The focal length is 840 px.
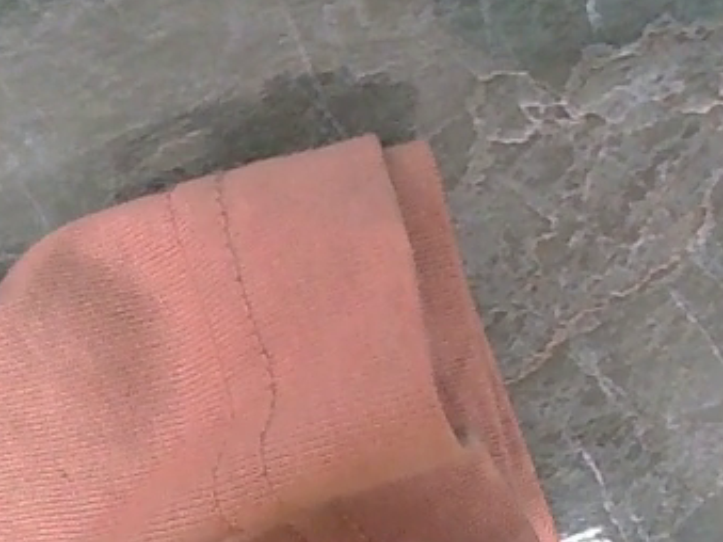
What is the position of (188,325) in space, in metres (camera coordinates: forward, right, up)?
(0.108, -0.022, -0.007)

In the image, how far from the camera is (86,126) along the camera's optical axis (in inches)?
4.57

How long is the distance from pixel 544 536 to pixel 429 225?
5.1 centimetres

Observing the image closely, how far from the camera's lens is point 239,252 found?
0.106m

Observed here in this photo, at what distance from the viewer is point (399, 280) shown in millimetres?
105

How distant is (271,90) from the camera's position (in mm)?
117

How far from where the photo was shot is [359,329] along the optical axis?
10.6cm

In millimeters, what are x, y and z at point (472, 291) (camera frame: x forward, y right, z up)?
(122, 16, -3)

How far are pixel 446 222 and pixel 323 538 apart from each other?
48mm

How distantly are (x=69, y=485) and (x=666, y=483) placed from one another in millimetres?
89

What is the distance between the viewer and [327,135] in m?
0.118

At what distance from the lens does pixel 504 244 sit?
0.122m

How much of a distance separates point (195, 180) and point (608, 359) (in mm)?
66

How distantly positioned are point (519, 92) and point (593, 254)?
0.086 feet

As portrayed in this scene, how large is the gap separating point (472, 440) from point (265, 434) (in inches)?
1.15

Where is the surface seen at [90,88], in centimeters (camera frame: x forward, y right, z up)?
(11.5, -3.7, 2.5)

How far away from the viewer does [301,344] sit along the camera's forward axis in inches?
4.21

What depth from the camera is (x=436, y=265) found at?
115 mm
